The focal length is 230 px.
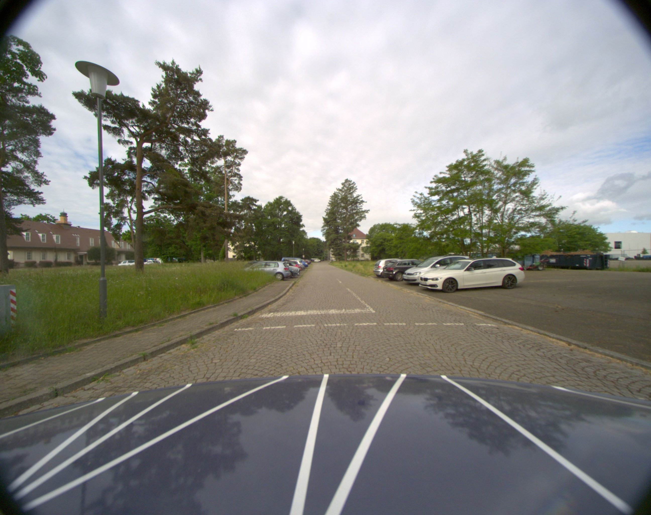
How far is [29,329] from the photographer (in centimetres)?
387

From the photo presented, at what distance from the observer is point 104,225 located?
168 ft

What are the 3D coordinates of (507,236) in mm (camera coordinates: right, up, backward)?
(14695, 1893, -18540)

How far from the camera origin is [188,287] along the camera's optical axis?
725 centimetres

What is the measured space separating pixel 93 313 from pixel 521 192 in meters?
24.8

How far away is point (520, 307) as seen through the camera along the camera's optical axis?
739 centimetres

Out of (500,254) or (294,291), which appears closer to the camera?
(294,291)

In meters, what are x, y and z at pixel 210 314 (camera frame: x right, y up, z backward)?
(-3.53, -1.65, -6.93)

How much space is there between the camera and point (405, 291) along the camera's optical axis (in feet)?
39.6

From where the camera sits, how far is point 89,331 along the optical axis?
437 centimetres

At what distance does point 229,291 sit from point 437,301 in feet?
26.8

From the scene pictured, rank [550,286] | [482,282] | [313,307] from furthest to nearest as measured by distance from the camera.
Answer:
1. [550,286]
2. [482,282]
3. [313,307]

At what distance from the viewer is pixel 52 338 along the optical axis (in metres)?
4.03

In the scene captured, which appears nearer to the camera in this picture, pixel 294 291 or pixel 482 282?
pixel 482 282

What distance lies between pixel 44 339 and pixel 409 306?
28.9ft

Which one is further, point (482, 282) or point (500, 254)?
point (500, 254)

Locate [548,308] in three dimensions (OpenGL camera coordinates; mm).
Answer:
(6955, -1520, -7158)

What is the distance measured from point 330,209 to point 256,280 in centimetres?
6824

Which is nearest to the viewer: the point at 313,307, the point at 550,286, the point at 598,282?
the point at 313,307

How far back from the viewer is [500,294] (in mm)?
9694

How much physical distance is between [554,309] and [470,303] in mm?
2197

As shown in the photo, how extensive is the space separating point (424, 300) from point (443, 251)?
1243cm

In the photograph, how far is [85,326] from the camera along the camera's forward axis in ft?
14.8
